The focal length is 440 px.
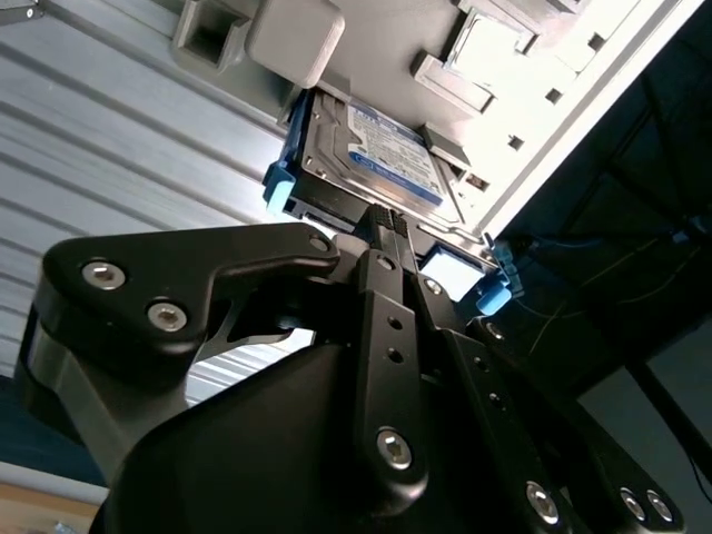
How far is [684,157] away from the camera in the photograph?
1.194 meters

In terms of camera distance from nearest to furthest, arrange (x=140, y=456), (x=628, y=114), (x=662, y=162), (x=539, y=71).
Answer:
(x=140, y=456)
(x=539, y=71)
(x=628, y=114)
(x=662, y=162)

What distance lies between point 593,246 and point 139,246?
4.857 feet

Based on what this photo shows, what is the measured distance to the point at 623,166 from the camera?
46.85 inches

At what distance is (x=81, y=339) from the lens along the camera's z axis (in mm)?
69

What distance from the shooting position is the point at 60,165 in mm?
329

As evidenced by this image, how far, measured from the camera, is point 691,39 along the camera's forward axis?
1032mm

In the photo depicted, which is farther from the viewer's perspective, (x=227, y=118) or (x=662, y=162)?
(x=662, y=162)

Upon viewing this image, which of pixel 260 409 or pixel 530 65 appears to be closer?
pixel 260 409

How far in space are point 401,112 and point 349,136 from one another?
0.098 meters

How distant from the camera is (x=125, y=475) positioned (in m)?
0.053

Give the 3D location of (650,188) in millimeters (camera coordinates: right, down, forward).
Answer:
(833, -215, 1228)

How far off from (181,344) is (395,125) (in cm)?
25.2

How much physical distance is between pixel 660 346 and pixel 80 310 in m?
1.911

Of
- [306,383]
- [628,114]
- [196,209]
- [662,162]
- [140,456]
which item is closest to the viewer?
[140,456]

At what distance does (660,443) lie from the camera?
4.605ft

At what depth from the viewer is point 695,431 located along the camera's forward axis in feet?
3.330

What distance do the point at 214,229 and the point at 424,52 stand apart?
23.7 centimetres

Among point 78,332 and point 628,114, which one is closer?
point 78,332

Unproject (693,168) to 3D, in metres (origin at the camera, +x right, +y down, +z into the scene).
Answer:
(0.946, -0.269, 1.214)

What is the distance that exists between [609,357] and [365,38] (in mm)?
1734

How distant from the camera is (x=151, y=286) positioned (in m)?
0.075

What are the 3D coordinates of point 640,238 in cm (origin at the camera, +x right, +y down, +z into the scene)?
(84.1, -7.8, 128.4)
